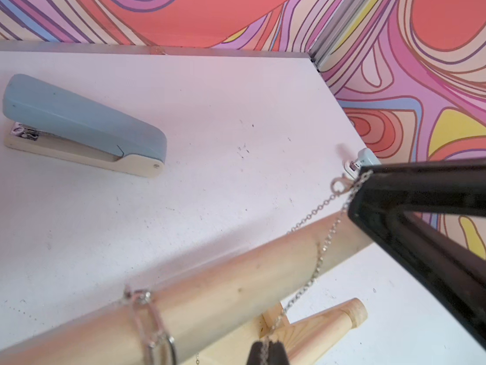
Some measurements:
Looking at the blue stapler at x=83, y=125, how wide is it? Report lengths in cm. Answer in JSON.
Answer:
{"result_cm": 6.8}
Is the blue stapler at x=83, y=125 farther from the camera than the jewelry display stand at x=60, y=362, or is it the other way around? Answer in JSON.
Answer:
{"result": "blue stapler"}
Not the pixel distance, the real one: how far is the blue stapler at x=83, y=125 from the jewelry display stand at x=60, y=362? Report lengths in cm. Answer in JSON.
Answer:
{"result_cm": 28.2}
